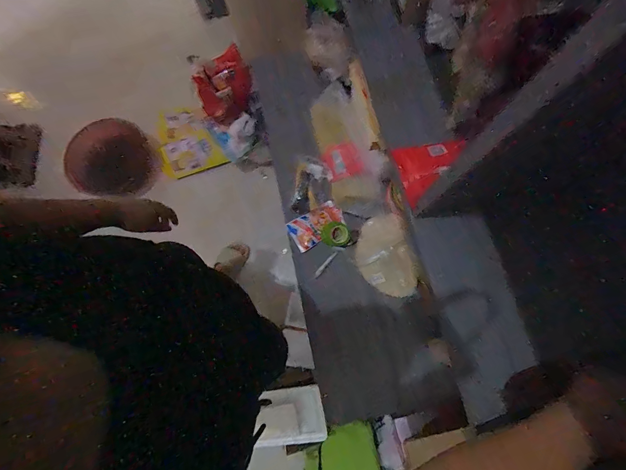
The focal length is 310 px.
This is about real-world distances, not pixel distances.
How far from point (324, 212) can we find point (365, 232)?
0.444 ft

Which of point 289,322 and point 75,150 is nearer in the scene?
point 289,322

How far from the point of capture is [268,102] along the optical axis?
4.007 ft

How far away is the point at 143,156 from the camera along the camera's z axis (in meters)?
1.438

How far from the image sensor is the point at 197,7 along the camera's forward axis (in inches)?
34.47

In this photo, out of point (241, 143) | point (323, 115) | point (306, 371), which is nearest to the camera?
point (323, 115)

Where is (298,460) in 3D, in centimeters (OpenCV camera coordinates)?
(-4.6, 74.4, 103.9)

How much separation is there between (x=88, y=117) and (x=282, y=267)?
1.039 m

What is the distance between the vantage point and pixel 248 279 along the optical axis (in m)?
1.370

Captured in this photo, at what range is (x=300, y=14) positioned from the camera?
0.963 meters

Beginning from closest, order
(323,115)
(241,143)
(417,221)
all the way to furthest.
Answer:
(417,221) → (323,115) → (241,143)

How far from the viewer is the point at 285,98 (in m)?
1.210

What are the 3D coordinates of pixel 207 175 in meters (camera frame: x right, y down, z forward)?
(-0.509, -0.287, 1.487)

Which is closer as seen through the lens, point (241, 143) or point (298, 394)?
point (298, 394)

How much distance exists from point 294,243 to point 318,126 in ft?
1.362

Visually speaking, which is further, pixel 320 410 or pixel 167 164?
pixel 167 164

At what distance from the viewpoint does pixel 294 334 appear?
1157 mm

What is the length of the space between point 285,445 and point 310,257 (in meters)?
0.641

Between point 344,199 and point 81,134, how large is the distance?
1226mm

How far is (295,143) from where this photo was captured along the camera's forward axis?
135.2cm

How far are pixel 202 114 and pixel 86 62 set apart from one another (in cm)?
42.9

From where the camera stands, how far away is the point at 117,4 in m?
0.852

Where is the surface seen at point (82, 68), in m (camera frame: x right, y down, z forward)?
(-0.865, -0.625, 1.147)
